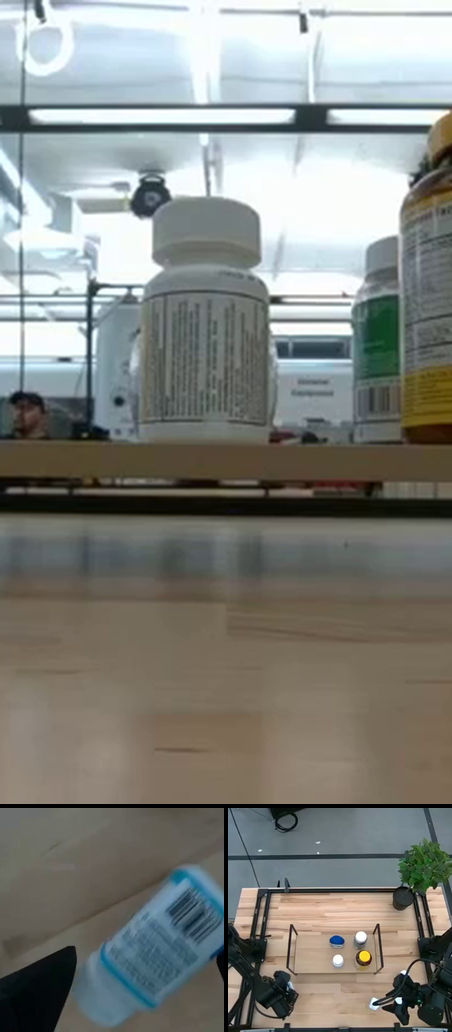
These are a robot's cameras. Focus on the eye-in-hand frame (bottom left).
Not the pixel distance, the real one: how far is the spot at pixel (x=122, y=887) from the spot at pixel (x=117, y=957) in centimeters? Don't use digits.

six centimetres

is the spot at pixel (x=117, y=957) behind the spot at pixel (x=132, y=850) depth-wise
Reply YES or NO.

NO

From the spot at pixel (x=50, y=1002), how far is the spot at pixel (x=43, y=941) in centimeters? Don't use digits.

seven centimetres

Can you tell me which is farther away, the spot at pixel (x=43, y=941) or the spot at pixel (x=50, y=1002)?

the spot at pixel (x=43, y=941)

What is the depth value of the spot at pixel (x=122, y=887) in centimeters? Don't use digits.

thirteen centimetres

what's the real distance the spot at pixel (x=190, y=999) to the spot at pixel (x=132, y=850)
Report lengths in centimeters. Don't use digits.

eleven centimetres

